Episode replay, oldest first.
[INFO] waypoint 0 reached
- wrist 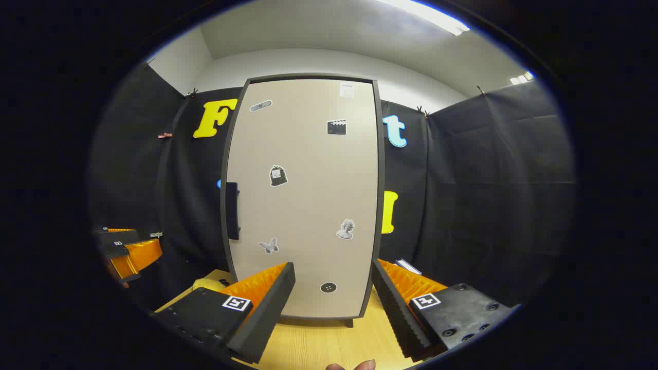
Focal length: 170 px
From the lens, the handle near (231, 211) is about 319 mm away.
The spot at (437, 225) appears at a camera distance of 910 mm.
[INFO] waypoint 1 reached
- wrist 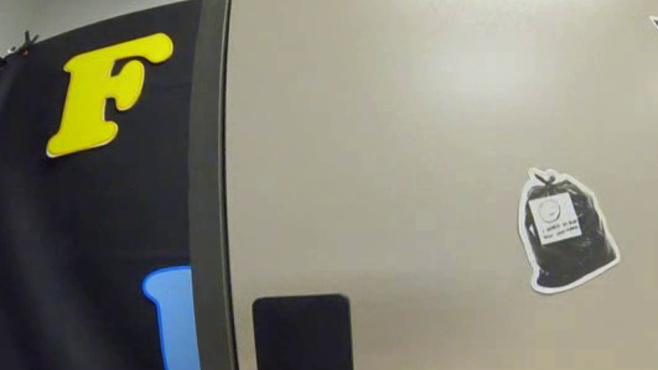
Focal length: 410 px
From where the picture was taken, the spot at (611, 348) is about 119 mm away.
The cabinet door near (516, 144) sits 150 mm from the camera.
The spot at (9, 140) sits 719 mm from the camera.
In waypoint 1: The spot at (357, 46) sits 176 mm from the camera.
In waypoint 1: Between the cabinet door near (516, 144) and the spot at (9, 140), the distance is 1002 mm.
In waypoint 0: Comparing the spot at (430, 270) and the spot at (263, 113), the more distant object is the spot at (430, 270).
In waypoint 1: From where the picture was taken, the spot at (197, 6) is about 862 mm away.
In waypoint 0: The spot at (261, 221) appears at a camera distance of 347 mm.
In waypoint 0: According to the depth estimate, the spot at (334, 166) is 352 mm from the camera.
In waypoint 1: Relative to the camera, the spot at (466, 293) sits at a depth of 136 mm.
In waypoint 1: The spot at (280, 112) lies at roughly 171 mm from the camera.
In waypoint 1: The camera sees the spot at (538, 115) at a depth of 152 mm.
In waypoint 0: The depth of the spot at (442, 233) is 865 mm.
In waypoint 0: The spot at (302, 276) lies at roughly 345 mm from the camera.
